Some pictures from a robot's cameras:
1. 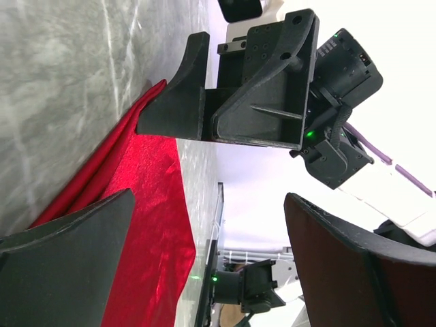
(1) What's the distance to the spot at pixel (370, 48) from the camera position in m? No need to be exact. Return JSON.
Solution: {"value_m": 0.53}
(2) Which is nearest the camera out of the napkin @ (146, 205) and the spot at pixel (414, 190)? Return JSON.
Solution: {"value": "napkin @ (146, 205)"}
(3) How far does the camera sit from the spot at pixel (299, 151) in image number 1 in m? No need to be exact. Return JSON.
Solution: {"value_m": 0.30}
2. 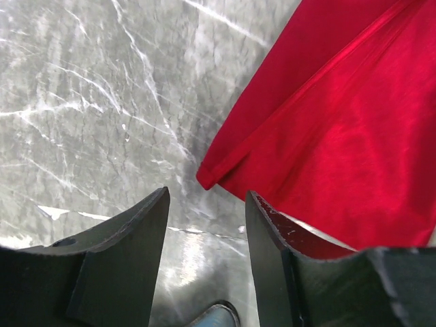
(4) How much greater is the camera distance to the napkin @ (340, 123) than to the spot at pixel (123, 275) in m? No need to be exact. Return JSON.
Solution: {"value_m": 0.13}
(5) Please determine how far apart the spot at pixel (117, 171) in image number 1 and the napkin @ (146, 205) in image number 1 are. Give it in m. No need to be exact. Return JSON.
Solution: {"value_m": 0.07}
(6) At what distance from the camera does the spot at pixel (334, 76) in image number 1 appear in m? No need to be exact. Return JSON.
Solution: {"value_m": 0.26}
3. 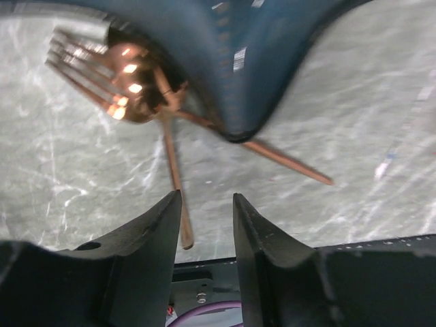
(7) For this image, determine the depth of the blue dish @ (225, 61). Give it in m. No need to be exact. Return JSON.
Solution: {"value_m": 0.13}
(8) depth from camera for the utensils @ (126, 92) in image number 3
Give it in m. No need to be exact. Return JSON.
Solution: {"value_m": 0.14}
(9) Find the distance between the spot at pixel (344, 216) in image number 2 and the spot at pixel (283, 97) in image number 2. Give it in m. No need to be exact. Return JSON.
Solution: {"value_m": 0.11}
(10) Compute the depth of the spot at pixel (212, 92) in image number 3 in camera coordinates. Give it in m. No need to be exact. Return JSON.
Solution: {"value_m": 0.13}
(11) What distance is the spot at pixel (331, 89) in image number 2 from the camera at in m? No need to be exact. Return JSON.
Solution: {"value_m": 0.21}
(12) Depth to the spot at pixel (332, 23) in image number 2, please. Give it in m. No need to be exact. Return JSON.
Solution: {"value_m": 0.21}
